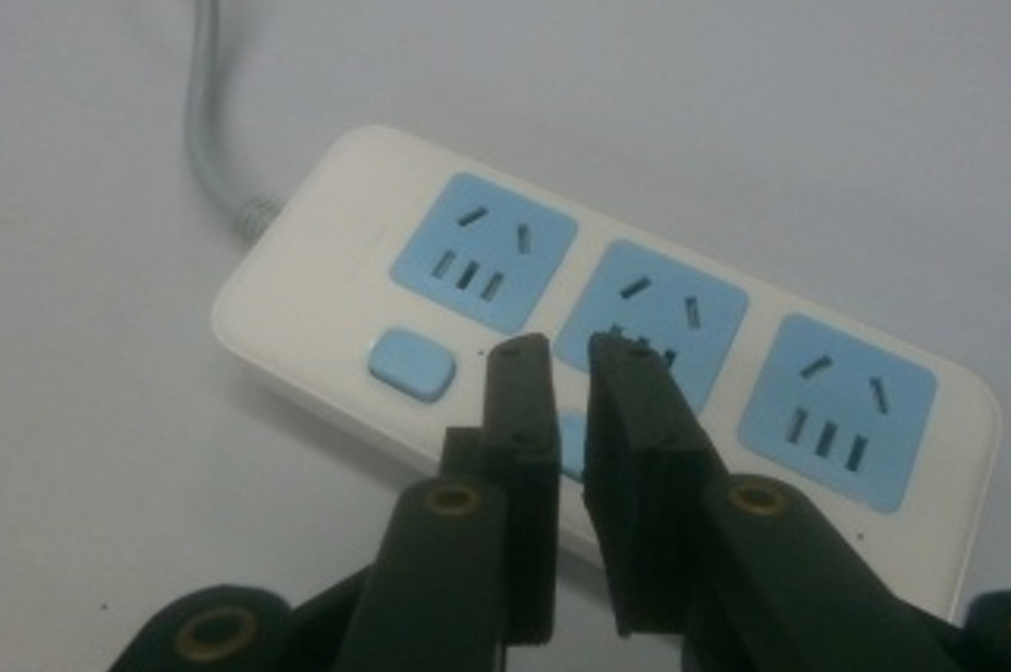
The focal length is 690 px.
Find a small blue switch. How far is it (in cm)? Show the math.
Location: (412, 365)
Edge pixels: (374, 345), (450, 383)
Apparent span = √((450 - 374)² + (383 - 345)²) = 85 px
Actual span ≈ 1.9 cm
Depth = focal length × actual span / apparent span = 690 × 1.9 / 85 = 15.4 cm
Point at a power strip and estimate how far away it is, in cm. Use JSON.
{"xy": [422, 259], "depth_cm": 15.7}
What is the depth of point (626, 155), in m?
0.203
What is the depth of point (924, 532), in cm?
13.0
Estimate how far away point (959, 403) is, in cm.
14.0
